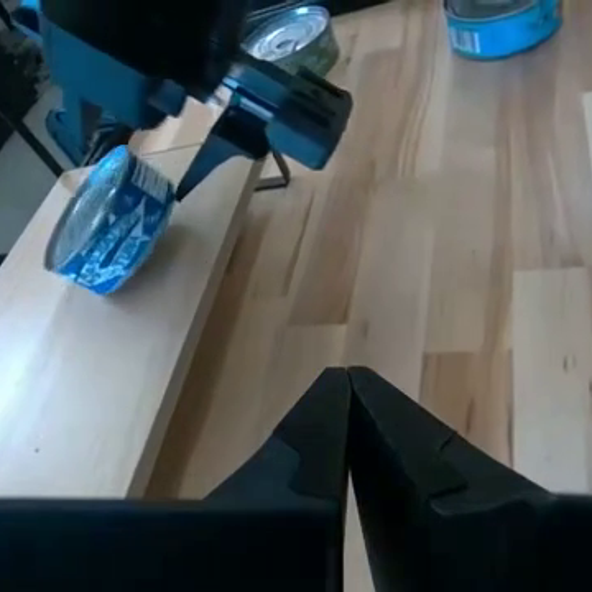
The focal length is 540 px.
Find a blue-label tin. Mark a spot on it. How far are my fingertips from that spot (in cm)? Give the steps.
Where the fingertips would meet: pixel (352, 394), depth ≈ 11.0 cm
Blue-label tin: pixel (499, 27), depth ≈ 37.8 cm
Ahead = object depth - fingertip depth = 37.8 - 11.0 = 26.8 cm
Right of the fingertips ≈ 13.0 cm
Down from the fingertips ≈ -21.5 cm
Straight-line distance = √(ahead² + right² + down²) = √(26.8² + 13.0² + (-21.5)²) = 36.7 cm
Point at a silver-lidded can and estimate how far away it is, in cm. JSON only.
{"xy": [290, 40], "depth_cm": 47.2}
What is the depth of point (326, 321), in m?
0.311
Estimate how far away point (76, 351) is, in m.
0.307
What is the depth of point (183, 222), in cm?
34.4
